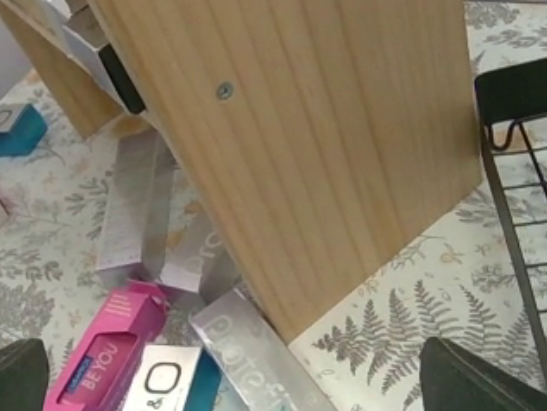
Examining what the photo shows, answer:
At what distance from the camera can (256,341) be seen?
0.449 meters

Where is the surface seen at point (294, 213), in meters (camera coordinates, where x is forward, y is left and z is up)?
(0.424, -0.012, -0.005)

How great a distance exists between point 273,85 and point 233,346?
0.593 ft

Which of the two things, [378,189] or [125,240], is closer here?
[378,189]

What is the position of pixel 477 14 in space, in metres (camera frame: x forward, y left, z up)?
(0.680, -0.195, 0.182)

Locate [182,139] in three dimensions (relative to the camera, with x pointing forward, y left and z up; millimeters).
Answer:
(349, 47, 33)

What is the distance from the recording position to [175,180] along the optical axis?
64.6 cm

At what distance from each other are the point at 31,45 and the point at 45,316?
0.272m

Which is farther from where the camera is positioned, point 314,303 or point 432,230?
point 432,230

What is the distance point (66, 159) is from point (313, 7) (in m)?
0.450

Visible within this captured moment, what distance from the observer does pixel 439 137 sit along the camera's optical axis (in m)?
0.474

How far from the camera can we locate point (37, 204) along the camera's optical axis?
697 millimetres

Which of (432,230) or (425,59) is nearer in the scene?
(425,59)

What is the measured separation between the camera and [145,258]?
0.545 m

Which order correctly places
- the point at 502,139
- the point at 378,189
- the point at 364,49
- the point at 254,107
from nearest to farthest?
the point at 254,107
the point at 364,49
the point at 378,189
the point at 502,139

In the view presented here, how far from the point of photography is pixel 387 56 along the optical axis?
408 millimetres

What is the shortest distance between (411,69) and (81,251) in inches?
13.83

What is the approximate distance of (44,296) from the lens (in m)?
0.599

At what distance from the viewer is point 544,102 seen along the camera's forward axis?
1.702 ft

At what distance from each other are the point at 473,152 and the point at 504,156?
0.043m

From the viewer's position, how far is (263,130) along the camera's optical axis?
37.8cm

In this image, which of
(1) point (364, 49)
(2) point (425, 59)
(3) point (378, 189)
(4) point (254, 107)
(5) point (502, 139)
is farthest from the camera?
(5) point (502, 139)

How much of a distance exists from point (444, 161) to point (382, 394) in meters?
0.170
